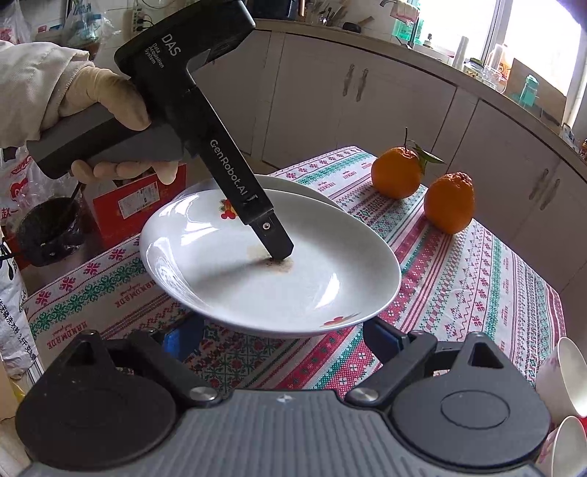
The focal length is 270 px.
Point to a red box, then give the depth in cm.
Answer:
[135,206], 69.7 cm

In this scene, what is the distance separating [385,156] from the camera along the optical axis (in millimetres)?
369

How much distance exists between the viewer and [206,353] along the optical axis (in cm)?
18.1

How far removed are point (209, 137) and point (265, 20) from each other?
125.5cm

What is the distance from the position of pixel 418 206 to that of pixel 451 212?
0.081 metres

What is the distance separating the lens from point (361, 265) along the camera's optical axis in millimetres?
174

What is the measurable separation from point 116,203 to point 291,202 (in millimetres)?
635

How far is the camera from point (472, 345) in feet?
0.237

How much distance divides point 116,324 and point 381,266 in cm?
19.7

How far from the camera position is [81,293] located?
0.606 ft

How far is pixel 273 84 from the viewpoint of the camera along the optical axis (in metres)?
1.101

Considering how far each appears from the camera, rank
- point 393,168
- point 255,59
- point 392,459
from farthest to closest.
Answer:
point 255,59 → point 393,168 → point 392,459

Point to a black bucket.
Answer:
(47, 234)

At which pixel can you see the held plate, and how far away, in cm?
(271, 272), 17.1 cm

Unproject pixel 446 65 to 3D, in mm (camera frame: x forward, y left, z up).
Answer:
(640, -548, 628)

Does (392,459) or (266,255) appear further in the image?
(266,255)

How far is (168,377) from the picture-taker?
0.199 ft

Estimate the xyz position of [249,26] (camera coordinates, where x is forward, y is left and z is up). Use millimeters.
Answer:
(126, 21, 139)

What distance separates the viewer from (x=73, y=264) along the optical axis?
0.613 m

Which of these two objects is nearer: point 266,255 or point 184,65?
point 184,65
